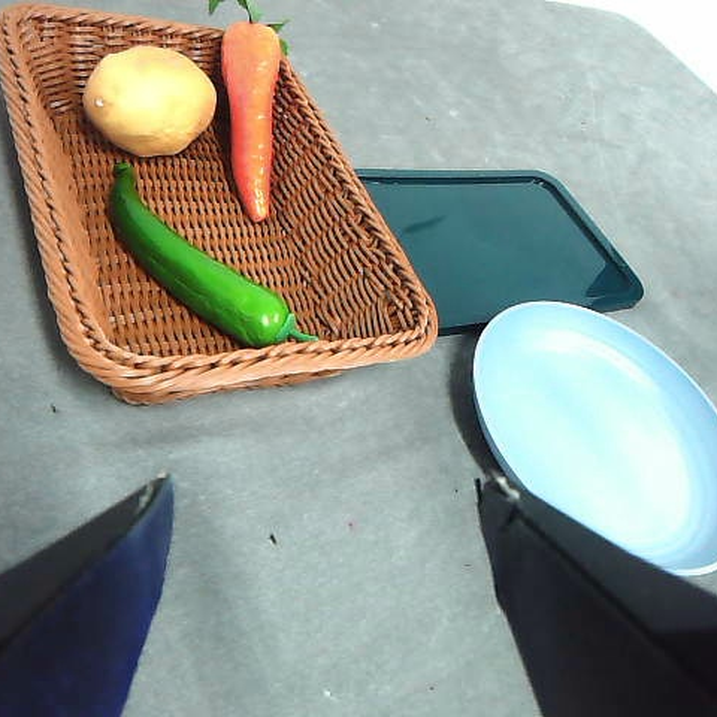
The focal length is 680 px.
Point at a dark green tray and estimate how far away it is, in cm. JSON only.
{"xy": [496, 239], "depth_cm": 54.4}
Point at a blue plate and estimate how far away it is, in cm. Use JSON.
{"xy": [610, 433], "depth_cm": 45.3}
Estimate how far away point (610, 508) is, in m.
0.412
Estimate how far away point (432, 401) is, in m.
0.417
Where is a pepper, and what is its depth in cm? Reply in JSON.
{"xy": [196, 277], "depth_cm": 36.1}
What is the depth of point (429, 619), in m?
0.329
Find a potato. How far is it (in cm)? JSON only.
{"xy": [148, 102], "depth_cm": 40.4}
